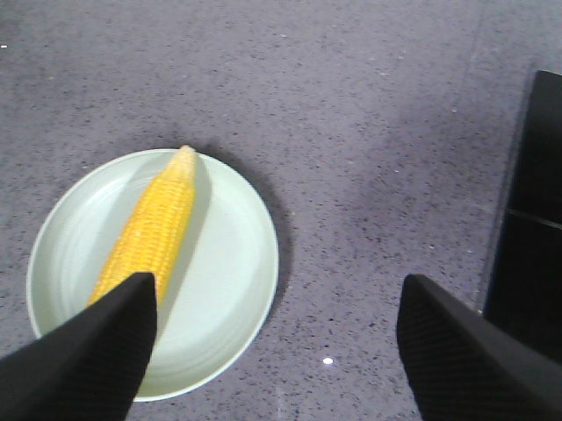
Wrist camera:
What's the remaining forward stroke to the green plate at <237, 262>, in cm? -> ~21.1 centimeters
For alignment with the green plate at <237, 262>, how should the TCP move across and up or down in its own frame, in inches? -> 1.3 inches to the left and 4.2 inches down
